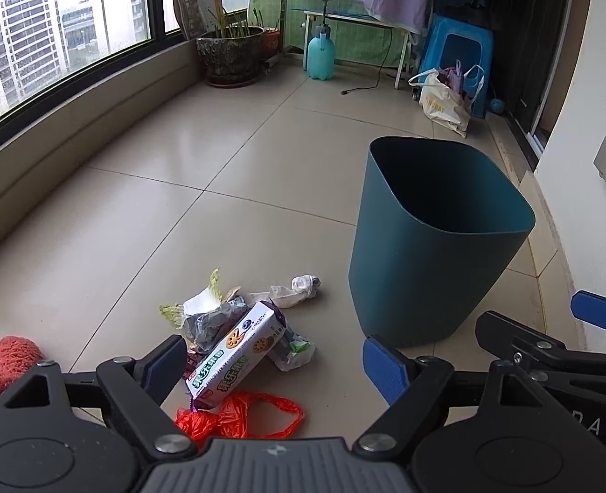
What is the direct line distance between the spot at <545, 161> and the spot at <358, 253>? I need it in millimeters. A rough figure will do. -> 667
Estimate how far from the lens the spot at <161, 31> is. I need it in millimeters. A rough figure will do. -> 1095
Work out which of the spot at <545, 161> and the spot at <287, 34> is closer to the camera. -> spot at <545, 161>
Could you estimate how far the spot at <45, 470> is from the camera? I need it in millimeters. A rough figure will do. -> 39
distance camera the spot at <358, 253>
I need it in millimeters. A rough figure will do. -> 571
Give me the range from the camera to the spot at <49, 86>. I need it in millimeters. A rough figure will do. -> 739
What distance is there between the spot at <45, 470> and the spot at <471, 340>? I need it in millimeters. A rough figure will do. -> 653
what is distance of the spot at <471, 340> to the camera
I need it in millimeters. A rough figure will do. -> 571
